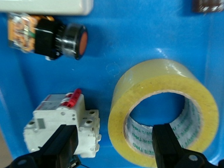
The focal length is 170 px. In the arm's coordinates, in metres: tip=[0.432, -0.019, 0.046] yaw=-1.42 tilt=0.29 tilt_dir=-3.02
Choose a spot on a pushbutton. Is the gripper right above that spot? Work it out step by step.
Pushbutton: at (56, 40)
Going straight down, the gripper lands at: (115, 133)
Error right in the image ≈ -0.052 m
Error up in the image ≈ 0.086 m
Image right, in the arm's axes = (cos(yaw), sin(yaw)) = (cos(-1.42), sin(-1.42)) = (0.150, -0.989)
Image up, in the arm's axes = (-sin(yaw), cos(yaw)) = (0.989, 0.150)
Move = error right × image right + error up × image up = -0.052 × (0.150, -0.989) + 0.086 × (0.989, 0.150) = (0.077, 0.064) m
New position = tip + move = (0.432, -0.019) + (0.077, 0.064) = (0.509, 0.045) m
Length of the move = √(0.077² + 0.064²) = 0.100 m
Lined up (within 0.02 m)? 0.100 ≥ 0.02, so no
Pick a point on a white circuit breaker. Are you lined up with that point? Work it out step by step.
White circuit breaker: at (54, 116)
Going straight down, the gripper lands at: (115, 133)
Error right in the image ≈ -0.064 m
Error up in the image ≈ 0.009 m
Image right, in the arm's axes = (cos(yaw), sin(yaw)) = (cos(-1.42), sin(-1.42)) = (0.150, -0.989)
Image up, in the arm's axes = (-sin(yaw), cos(yaw)) = (0.989, 0.150)
Move = error right × image right + error up × image up = -0.064 × (0.150, -0.989) + 0.009 × (0.989, 0.150) = (-0.001, 0.065) m
New position = tip + move = (0.432, -0.019) + (-0.001, 0.065) = (0.431, 0.046) m
Length of the move = √((-0.001)² + 0.065²) = 0.065 m
Lined up (within 0.02 m)? 0.065 ≥ 0.02, so no
